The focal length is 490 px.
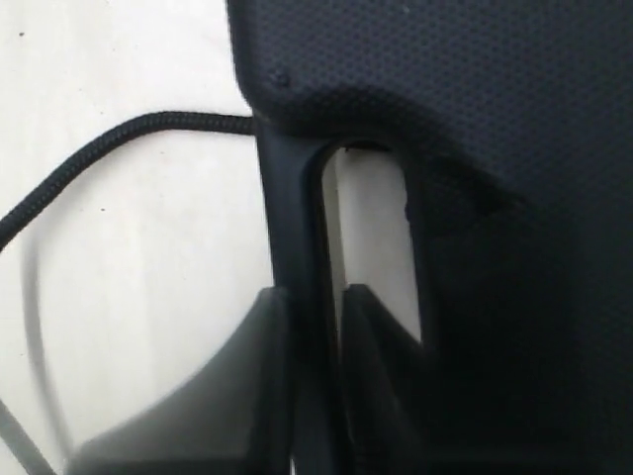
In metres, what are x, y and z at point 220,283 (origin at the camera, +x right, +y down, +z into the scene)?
(-0.033, 0.023, 0.169)

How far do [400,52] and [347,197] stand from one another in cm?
6.8

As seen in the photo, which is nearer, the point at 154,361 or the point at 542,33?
the point at 542,33

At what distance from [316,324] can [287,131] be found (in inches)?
1.81

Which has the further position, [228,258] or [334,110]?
[228,258]

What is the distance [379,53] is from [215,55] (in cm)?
8.4

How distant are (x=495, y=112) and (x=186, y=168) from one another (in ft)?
0.356

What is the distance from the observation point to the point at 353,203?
0.516ft

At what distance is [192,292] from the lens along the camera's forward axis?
17.1 centimetres

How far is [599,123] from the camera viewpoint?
0.091 metres

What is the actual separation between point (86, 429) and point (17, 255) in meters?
0.070

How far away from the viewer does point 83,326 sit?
0.180 metres

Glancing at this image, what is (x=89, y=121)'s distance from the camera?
17.3 cm

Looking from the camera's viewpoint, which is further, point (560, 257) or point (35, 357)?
point (35, 357)

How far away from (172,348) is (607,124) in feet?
0.486

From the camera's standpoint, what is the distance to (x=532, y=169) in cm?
9.3

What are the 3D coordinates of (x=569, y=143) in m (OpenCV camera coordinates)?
(0.047, -0.013, 0.092)

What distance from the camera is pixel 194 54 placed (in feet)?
0.537

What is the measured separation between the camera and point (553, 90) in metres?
0.091

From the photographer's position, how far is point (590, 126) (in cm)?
9.1

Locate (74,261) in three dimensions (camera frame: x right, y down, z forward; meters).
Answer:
(-0.088, 0.017, 0.179)
